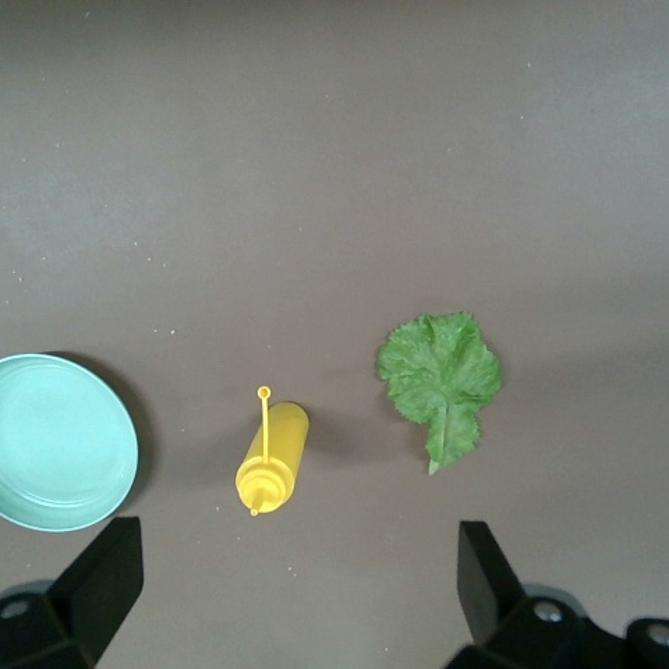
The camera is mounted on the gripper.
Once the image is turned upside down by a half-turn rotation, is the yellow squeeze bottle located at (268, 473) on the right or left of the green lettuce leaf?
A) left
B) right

B

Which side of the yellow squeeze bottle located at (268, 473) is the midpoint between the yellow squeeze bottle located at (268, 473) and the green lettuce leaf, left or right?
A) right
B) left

A

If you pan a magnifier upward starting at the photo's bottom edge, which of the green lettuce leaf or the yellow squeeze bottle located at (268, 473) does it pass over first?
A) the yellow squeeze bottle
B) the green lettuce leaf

A

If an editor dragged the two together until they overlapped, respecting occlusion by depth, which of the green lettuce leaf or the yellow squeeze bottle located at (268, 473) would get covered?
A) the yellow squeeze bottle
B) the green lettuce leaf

B

